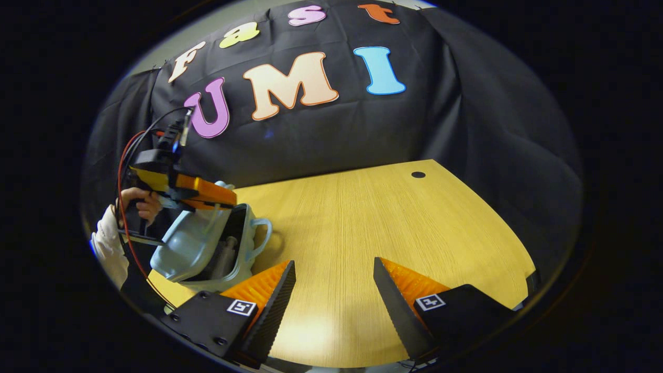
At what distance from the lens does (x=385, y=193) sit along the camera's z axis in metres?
0.54

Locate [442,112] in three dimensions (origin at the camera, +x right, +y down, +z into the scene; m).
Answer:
(0.521, -0.401, 0.584)

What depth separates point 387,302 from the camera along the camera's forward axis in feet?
0.30

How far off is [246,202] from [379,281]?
2.310 feet

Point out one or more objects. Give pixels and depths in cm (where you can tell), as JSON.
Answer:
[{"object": "pale sleeve", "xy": [107, 244]}, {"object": "wooden counter", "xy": [363, 228], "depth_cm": 41.3}, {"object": "suitcase", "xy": [198, 247]}]

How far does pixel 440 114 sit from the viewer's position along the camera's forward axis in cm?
59.0

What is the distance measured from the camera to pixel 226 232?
0.46 metres

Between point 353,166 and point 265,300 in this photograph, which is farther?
point 353,166

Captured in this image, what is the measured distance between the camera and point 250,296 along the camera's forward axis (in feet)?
0.25

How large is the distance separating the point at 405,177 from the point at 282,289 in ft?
2.02

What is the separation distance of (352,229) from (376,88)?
614 millimetres

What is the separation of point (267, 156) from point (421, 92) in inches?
30.41

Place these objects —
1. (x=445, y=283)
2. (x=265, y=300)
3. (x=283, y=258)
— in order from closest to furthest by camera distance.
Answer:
1. (x=265, y=300)
2. (x=445, y=283)
3. (x=283, y=258)

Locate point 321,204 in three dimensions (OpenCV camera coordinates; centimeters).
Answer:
(-3.4, 6.9, 56.1)

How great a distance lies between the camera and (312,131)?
66.1 cm

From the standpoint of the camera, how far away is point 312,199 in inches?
23.48

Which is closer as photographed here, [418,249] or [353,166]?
[418,249]

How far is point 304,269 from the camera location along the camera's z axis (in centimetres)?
32.7
